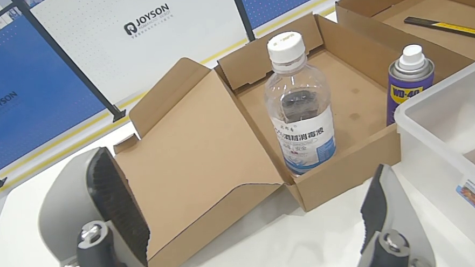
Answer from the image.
Edge to edge, the white cap seen at (286,48) spans 1.2 inches.
The picture puts the bottle seen at (296,93) at a depth of 9.2 inches.
Of the spray can and the white cap seen at (286,48), nearest the camera position is the white cap.
